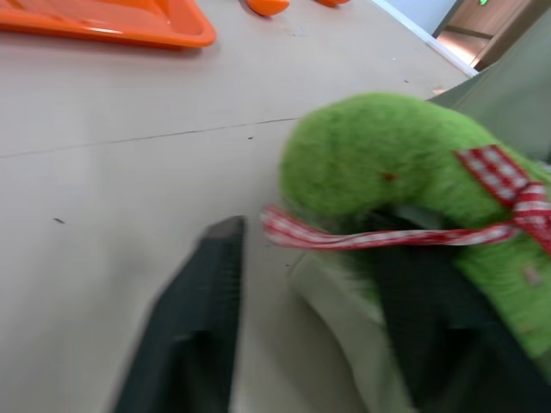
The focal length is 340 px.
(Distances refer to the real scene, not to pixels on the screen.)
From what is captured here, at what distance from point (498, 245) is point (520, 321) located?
0.057ft

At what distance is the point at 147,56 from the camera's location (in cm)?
24.3

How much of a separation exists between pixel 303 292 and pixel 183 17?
0.25m

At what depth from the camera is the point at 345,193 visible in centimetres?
8.3

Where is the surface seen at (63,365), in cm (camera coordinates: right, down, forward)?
(-7.1, 5.3, 10.9)

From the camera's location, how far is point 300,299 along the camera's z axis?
0.16 m

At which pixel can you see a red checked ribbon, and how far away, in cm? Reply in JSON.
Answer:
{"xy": [482, 164], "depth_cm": 7.8}

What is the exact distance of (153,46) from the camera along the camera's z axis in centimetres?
25.4

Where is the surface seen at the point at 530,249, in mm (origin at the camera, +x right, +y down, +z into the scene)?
(56, 10, 74)

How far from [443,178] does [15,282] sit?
0.475 feet

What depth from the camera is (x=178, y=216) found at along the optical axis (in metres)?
0.17

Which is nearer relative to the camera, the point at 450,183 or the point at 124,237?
the point at 450,183

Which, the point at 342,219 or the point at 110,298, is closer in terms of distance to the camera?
the point at 342,219

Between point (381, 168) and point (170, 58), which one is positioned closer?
point (381, 168)

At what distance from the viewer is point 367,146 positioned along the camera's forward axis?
0.08m

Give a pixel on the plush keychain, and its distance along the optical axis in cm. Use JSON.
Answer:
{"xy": [387, 164], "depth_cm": 7.6}

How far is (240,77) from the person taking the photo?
278 millimetres

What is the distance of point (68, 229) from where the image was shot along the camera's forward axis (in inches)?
5.55
